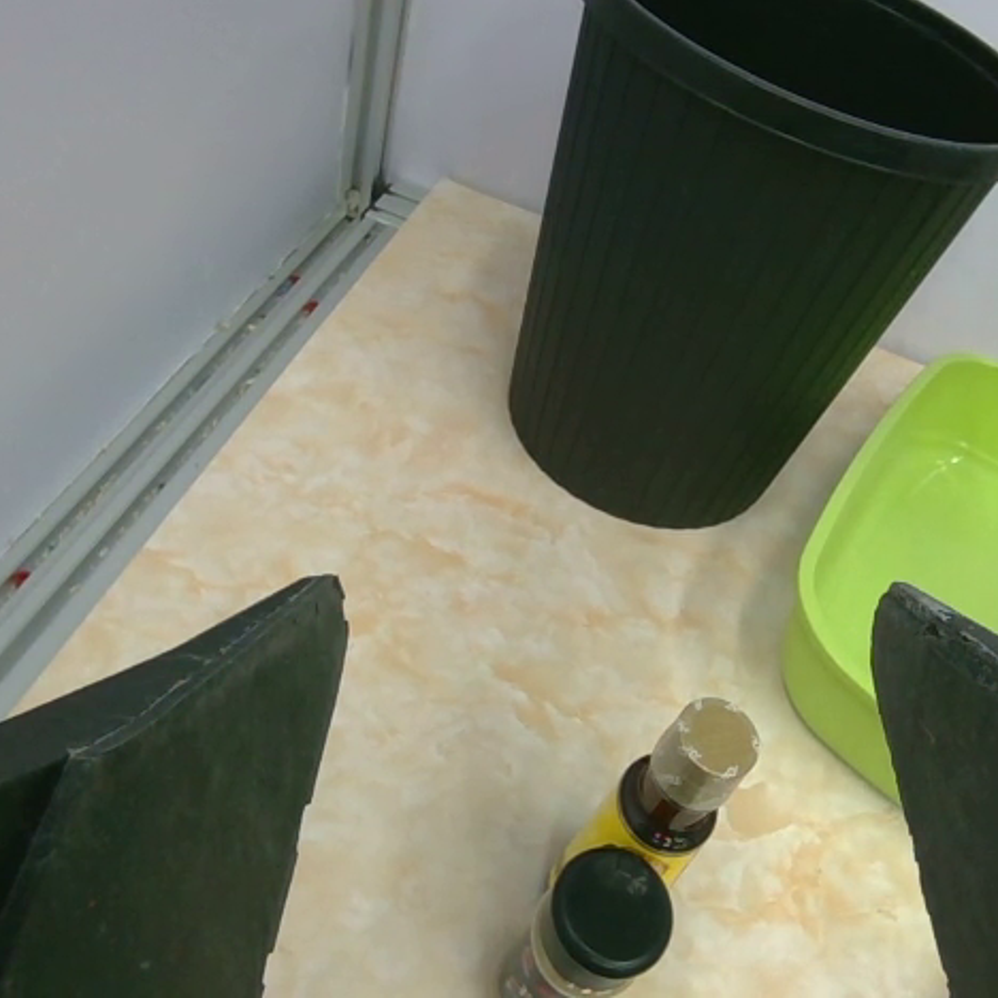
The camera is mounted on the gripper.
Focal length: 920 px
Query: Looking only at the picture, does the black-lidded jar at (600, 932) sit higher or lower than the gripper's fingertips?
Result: lower
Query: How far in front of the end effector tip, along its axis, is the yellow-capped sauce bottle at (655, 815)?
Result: approx. 33 millimetres
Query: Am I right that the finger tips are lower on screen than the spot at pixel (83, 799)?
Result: no
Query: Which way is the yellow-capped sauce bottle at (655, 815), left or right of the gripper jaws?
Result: right
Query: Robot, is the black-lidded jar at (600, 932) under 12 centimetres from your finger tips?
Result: no
